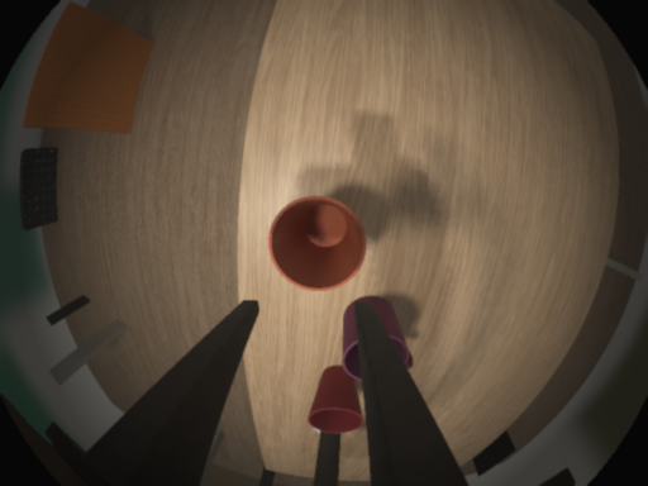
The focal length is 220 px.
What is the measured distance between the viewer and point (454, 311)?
0.32m

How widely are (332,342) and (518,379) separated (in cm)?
54.8

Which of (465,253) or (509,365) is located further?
(509,365)

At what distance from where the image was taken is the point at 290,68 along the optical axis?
245mm

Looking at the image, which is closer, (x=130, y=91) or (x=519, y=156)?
(x=519, y=156)

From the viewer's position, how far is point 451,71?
222 millimetres

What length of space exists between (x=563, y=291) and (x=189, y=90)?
1704mm

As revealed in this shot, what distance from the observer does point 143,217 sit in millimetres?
1075

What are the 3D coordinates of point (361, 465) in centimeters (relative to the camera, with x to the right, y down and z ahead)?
(13.2, 78.4, 49.7)

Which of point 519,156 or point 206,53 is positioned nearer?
point 519,156

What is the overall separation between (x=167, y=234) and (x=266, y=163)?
3.817 ft

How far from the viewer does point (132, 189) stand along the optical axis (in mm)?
1037

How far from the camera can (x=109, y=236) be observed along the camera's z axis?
1150 mm

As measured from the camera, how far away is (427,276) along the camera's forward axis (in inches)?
11.97

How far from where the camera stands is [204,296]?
1.16 m

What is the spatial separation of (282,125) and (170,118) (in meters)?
1.17

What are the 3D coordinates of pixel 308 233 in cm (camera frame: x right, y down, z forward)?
(-2.1, -1.3, 29.9)
